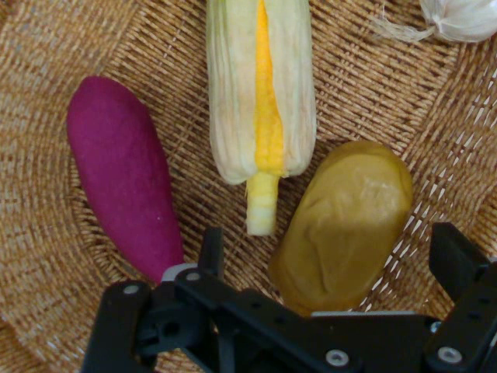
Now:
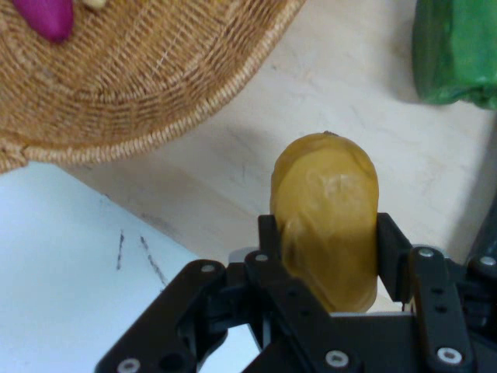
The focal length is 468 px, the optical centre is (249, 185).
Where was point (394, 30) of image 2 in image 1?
out of view
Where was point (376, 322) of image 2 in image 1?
on the gripper
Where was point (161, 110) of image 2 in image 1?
hidden
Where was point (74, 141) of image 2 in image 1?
out of view
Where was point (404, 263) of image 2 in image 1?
on the gripper
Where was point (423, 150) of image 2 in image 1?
out of view
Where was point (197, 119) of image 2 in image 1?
out of view
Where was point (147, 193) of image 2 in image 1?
out of view
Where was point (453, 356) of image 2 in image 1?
on the gripper
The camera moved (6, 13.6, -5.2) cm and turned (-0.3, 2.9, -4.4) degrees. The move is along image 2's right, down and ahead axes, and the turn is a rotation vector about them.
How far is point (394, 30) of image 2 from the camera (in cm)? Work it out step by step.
Match in image 1: out of view, so can't triangulate
Depth ≈ 32.0 cm
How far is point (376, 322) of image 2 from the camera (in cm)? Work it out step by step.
Match in image 1: it moves with the camera, so can't triangulate
Depth ≈ 11.6 cm
